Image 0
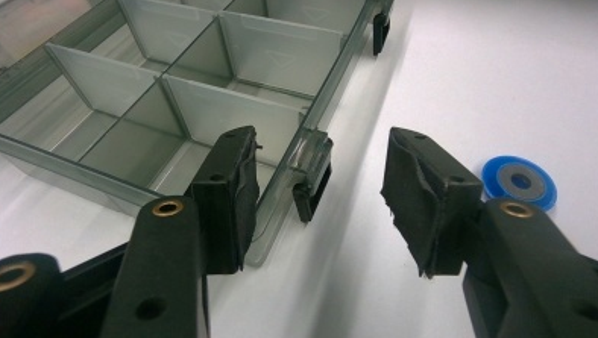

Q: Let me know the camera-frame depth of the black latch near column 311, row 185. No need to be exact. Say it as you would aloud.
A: twelve centimetres
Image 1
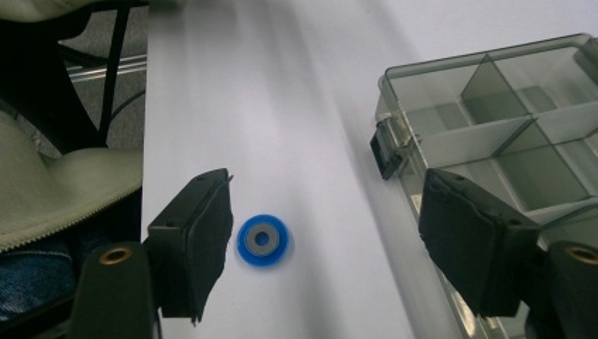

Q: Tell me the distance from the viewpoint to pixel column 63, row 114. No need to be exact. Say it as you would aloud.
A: thirty-nine centimetres
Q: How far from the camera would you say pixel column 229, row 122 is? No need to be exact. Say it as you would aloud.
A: twenty-one centimetres
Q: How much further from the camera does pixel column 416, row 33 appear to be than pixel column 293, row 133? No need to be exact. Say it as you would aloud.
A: four centimetres
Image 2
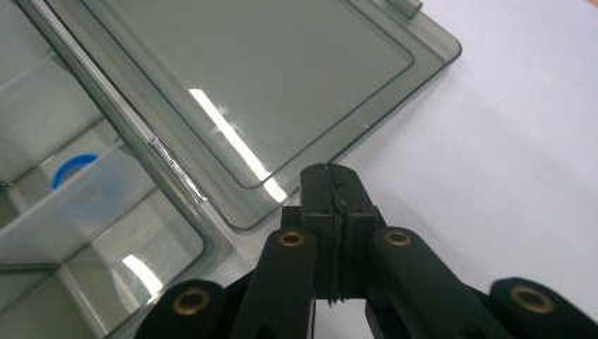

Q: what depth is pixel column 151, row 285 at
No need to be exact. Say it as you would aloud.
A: thirteen centimetres
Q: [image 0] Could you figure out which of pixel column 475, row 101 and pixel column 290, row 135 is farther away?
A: pixel column 475, row 101
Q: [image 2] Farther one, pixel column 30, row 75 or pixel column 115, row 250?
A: pixel column 115, row 250
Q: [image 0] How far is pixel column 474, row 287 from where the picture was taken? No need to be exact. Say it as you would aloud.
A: six centimetres
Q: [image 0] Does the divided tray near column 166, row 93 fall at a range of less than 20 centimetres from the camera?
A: yes
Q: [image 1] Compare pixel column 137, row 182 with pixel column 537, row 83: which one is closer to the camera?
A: pixel column 537, row 83
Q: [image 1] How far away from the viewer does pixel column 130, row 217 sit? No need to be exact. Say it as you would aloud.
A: twenty-seven centimetres
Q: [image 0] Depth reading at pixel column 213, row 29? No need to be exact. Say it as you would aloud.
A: sixteen centimetres
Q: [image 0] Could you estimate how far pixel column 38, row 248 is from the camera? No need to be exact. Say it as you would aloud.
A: fourteen centimetres
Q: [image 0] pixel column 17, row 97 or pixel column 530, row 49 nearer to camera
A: pixel column 17, row 97
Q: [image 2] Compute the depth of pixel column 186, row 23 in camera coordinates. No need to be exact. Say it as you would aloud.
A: seventeen centimetres
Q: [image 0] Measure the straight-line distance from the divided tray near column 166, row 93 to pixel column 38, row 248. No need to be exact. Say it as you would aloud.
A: eight centimetres
